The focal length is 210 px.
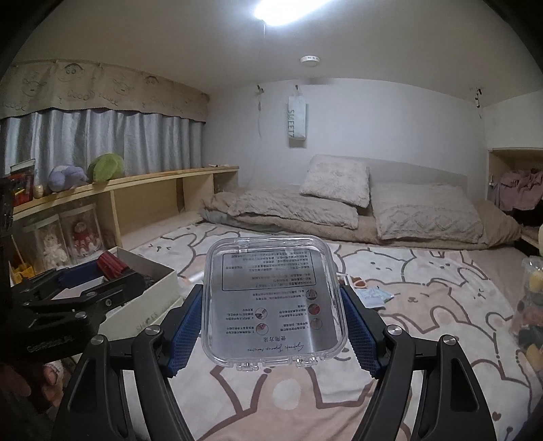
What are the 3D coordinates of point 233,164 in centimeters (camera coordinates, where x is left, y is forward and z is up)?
(30.4, 151.8, 52.0)

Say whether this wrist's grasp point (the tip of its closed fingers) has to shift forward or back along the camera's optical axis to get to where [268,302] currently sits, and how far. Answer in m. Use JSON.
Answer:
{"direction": "back", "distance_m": 0.023}

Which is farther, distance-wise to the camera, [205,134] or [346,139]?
[205,134]

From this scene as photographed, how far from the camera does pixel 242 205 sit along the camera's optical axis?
1084mm

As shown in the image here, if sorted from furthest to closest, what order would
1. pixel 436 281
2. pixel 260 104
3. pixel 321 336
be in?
pixel 260 104, pixel 436 281, pixel 321 336

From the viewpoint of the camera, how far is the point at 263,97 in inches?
50.31

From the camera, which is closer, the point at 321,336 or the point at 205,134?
the point at 321,336

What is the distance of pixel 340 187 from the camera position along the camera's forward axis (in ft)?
3.532

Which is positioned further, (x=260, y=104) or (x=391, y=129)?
(x=260, y=104)

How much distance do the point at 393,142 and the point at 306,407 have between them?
4.677 feet

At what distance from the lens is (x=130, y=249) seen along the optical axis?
692mm

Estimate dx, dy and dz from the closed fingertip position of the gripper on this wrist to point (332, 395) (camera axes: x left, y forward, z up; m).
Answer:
(-0.093, 0.120, -0.224)

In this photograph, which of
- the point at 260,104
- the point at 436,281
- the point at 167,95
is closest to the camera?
the point at 436,281

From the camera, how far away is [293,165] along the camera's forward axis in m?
1.381

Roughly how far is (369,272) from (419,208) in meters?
0.542

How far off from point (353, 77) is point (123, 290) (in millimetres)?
1548

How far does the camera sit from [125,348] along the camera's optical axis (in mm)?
61

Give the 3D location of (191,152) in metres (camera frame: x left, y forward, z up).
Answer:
(0.614, 1.400, 0.605)

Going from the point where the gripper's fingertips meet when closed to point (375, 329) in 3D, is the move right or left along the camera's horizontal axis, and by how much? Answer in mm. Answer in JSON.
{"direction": "right", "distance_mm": 42}

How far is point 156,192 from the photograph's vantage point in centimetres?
109.6

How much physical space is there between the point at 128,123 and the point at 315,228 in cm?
117.9

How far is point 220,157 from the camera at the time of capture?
1.529 m

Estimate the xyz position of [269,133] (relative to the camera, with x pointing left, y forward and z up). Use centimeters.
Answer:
(3.0, 135.9, 70.4)

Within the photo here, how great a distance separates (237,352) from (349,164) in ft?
4.091

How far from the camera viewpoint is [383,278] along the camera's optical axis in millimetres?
606

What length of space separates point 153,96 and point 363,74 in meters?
1.319

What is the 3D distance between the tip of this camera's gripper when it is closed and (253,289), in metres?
0.023
